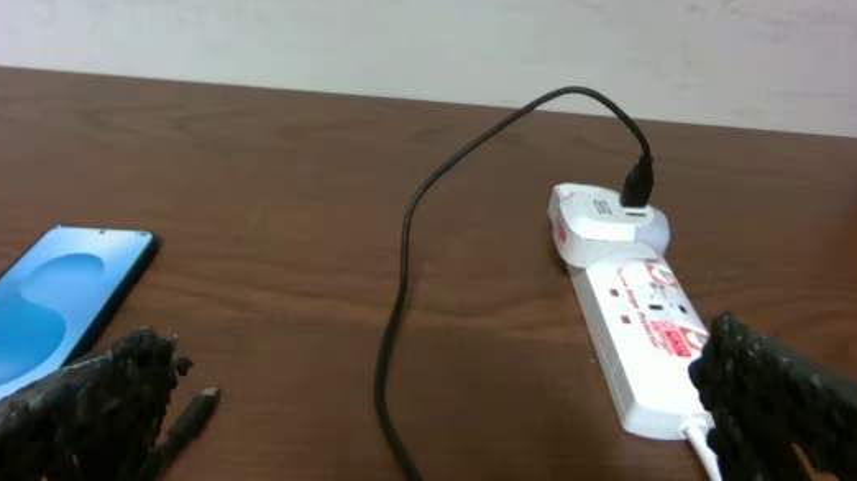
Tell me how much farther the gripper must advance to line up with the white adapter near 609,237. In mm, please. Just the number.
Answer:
227
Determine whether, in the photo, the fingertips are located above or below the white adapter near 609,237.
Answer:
Below.
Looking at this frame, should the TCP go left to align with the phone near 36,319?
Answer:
Yes.
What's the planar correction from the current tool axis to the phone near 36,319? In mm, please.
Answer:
left 212 and down 116
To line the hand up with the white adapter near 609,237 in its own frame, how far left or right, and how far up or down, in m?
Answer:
right 0.118 and down 0.103
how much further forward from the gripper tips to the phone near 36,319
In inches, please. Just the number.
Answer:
6.2
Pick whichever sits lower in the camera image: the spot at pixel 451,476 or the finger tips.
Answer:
The spot at pixel 451,476.
